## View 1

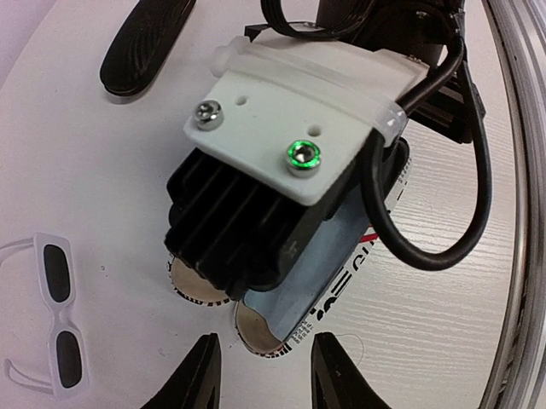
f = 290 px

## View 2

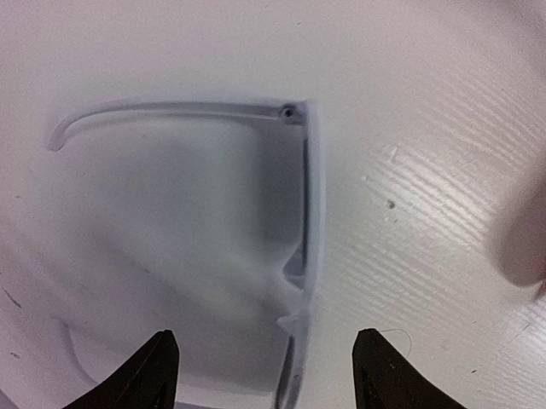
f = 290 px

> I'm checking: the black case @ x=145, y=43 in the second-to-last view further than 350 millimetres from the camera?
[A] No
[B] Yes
A
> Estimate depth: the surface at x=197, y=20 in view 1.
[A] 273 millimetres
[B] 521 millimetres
A
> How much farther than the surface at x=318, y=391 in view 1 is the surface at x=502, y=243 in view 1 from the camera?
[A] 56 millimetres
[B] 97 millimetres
B
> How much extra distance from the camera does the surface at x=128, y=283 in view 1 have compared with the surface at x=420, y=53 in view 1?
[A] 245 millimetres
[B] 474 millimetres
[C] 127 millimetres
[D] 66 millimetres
C
